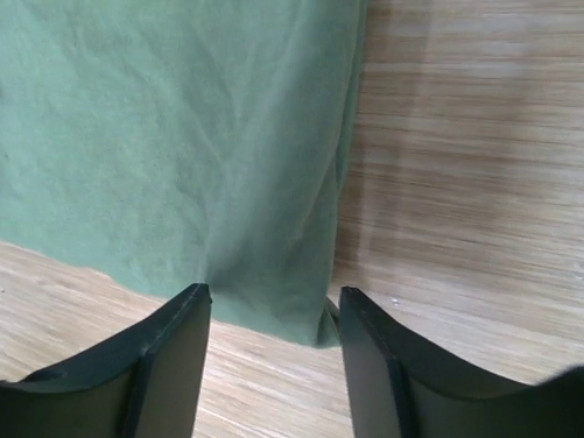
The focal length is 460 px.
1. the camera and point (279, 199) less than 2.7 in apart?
No.
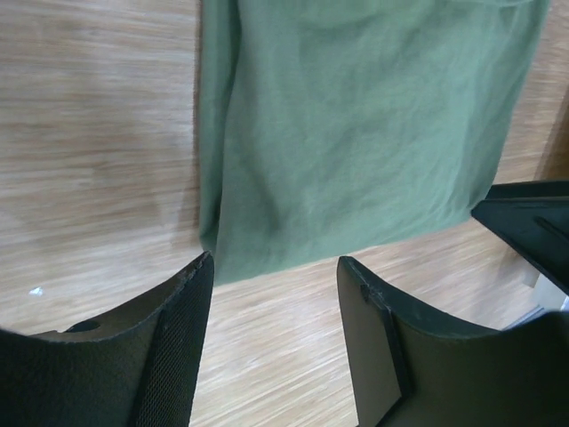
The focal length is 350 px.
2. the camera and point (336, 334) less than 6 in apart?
No.
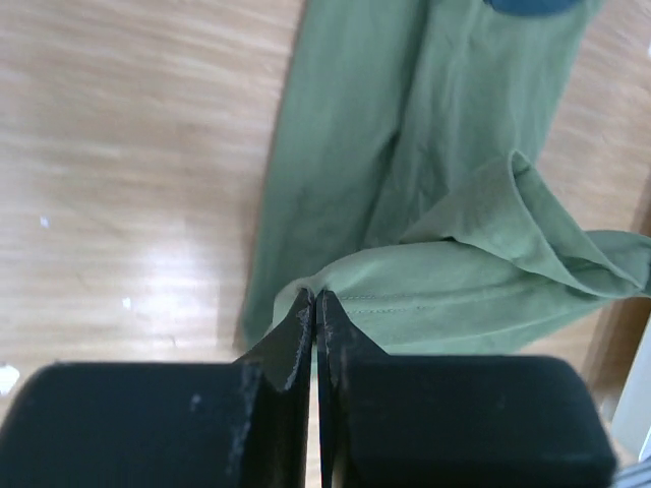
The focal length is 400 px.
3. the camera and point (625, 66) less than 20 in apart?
Yes.
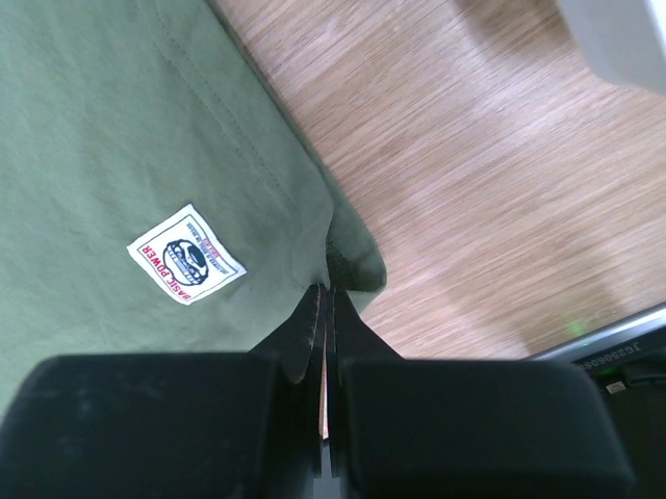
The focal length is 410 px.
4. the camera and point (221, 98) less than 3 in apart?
No.
